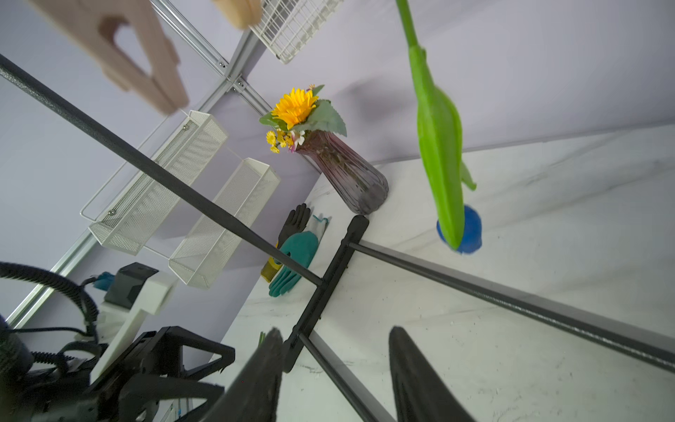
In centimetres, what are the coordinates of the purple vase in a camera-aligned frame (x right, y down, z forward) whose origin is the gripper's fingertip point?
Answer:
(5.4, -9.4, 39.4)
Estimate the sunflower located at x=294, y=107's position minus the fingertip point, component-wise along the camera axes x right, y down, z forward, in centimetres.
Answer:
(-6.0, -19.0, 26.4)
